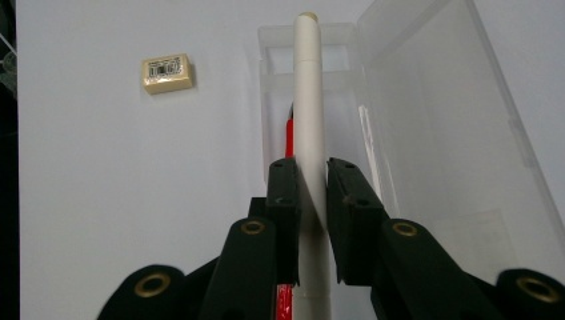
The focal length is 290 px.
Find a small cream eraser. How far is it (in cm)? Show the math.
Location: (165, 70)
Endpoints: (141, 78), (189, 70)
Size in pixels = sqrt((189 - 141)**2 + (78 - 70)**2) = 49 px
Physical size ~ 3.4 cm
Distance from the camera = focal length * physical size / size in pixels = 290 * 3.4 / 49 = 20.1 cm
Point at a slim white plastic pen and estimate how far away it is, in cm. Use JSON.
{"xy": [311, 298], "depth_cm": 8.3}
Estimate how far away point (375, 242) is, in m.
0.07
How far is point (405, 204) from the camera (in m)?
0.18
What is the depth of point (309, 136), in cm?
9.2
